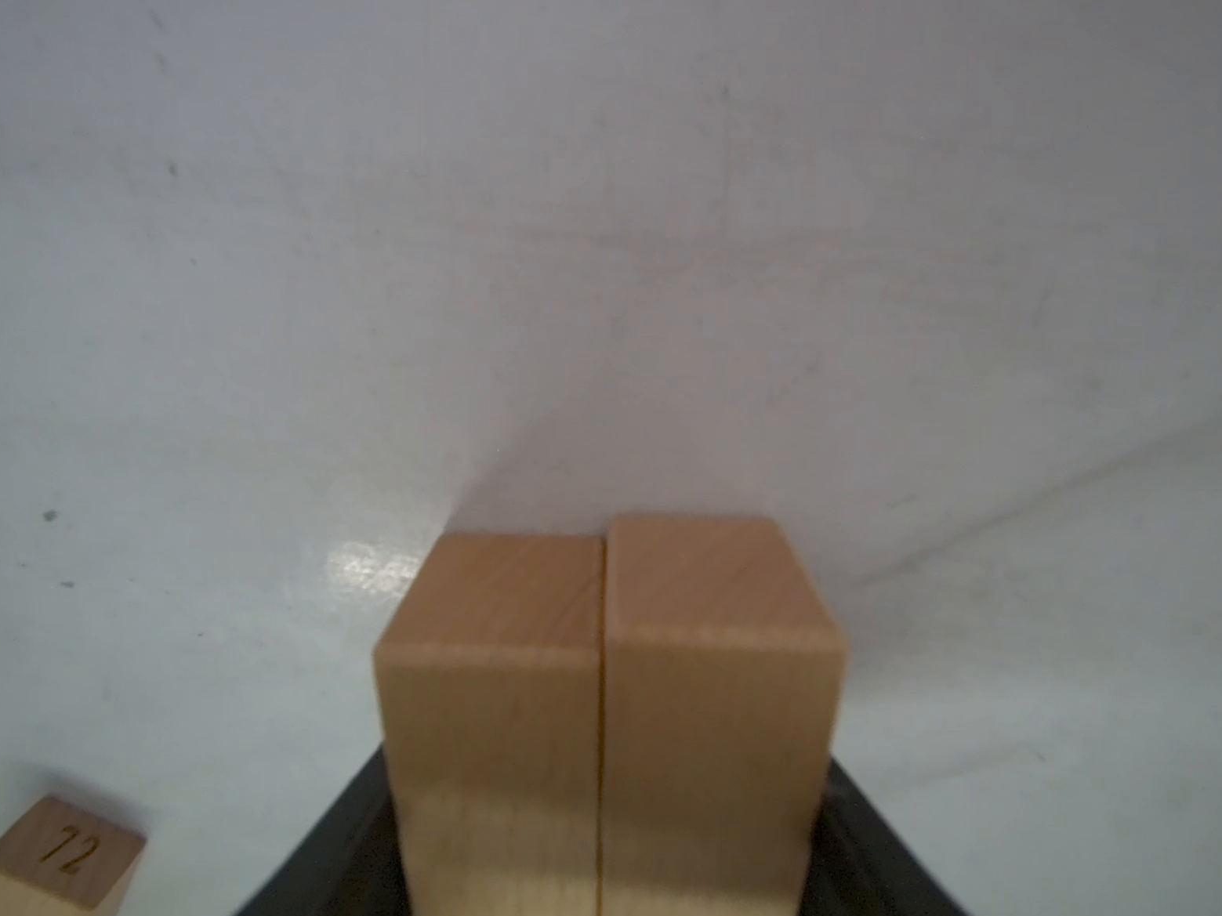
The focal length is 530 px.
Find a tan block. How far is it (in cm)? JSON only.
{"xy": [722, 635], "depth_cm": 6.5}
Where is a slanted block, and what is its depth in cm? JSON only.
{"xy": [48, 886], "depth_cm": 11.1}
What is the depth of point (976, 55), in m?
0.068
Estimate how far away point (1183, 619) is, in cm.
9.3
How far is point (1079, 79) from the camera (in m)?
0.068
